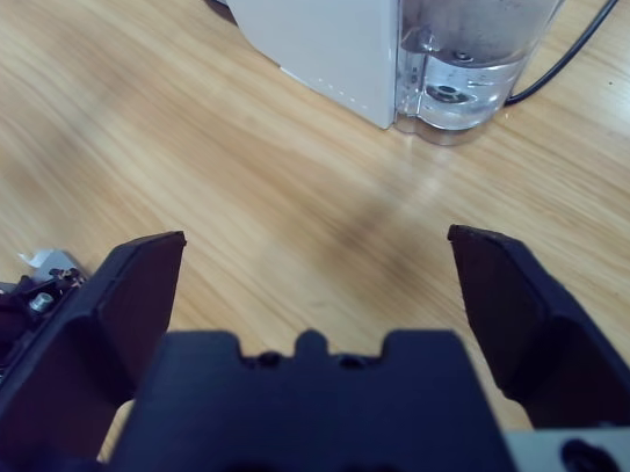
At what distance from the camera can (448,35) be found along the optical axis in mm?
187

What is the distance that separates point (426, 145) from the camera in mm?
292

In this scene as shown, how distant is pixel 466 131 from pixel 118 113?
0.343 m

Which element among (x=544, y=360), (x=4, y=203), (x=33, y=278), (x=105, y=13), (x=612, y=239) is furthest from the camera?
(x=105, y=13)

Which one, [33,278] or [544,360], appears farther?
[33,278]

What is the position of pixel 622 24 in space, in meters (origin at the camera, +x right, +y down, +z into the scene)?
(0.253, -0.174, 0.283)

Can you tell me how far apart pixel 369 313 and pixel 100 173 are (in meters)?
0.304

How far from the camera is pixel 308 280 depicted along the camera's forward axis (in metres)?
0.284

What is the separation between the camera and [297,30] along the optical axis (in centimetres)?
26.2

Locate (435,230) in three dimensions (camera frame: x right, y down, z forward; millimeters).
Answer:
(95, -4, 274)

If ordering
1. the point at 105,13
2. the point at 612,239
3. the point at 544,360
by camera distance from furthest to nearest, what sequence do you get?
the point at 105,13, the point at 612,239, the point at 544,360

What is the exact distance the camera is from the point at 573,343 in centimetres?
7.0

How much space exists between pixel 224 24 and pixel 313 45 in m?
0.160

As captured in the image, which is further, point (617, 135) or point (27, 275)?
point (27, 275)

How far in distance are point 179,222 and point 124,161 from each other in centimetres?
9.6

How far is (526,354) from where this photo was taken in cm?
7.7

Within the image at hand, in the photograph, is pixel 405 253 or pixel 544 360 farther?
pixel 405 253

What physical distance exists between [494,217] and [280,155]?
18.6 centimetres

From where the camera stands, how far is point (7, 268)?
1.142 ft

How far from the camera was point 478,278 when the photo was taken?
0.102 meters

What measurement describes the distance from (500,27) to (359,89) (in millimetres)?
115

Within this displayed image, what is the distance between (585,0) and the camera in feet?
0.965

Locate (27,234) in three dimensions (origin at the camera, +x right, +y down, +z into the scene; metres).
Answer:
(-0.301, -0.001, 0.354)
